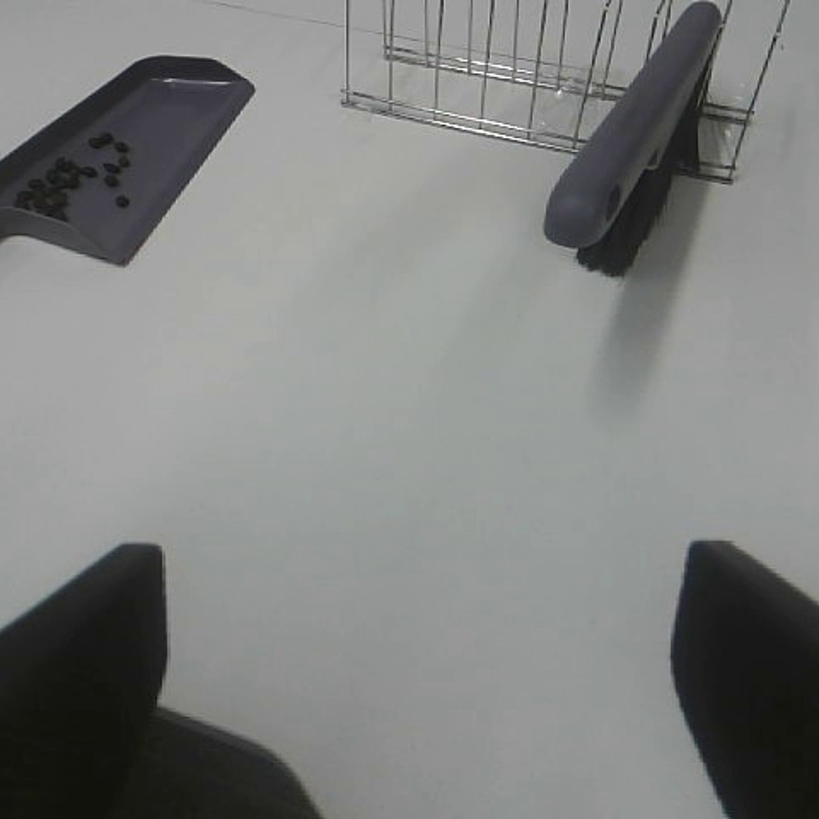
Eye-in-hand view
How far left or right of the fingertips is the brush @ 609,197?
Right by 90 mm

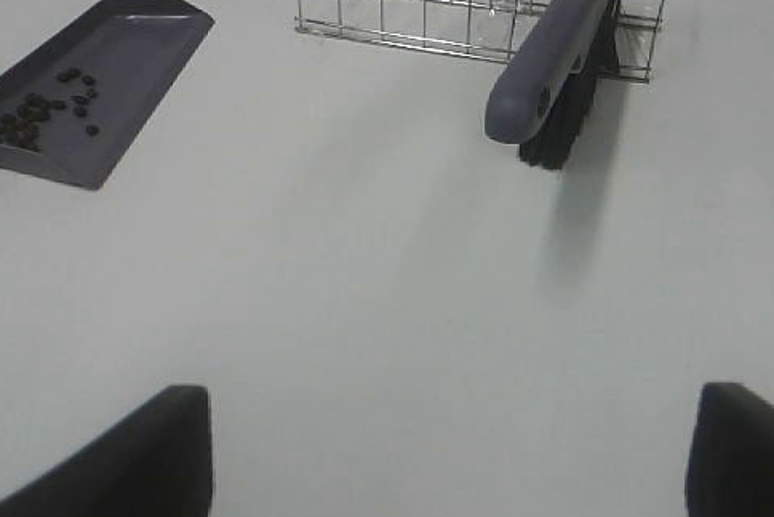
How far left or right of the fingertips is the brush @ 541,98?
Right by 52 mm

